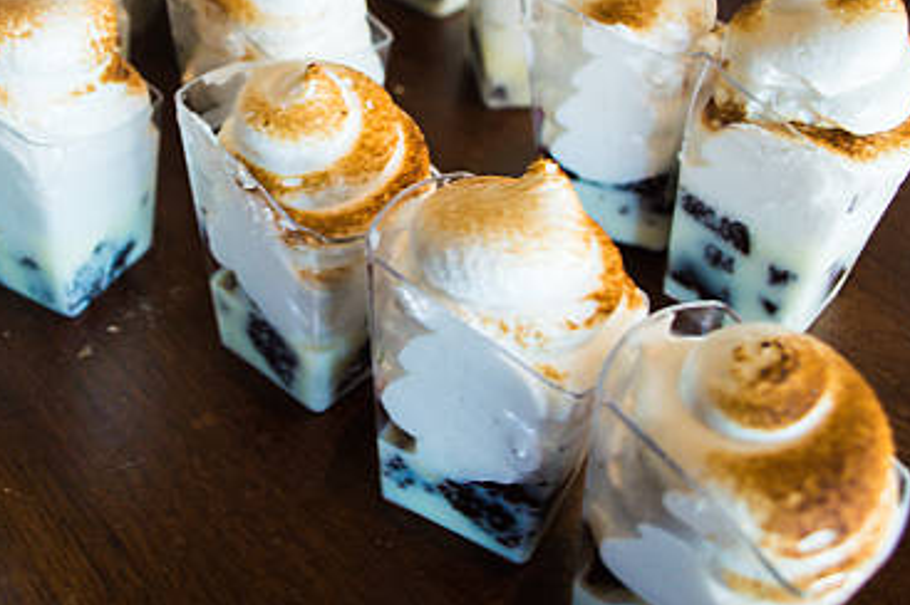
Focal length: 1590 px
In the real world, the longest dimension of the glass dessert cup seen at 462,407 is about seven centimetres.
The estimated depth of the glass dessert cup seen at 462,407 from the camera is twenty-eight centimetres.
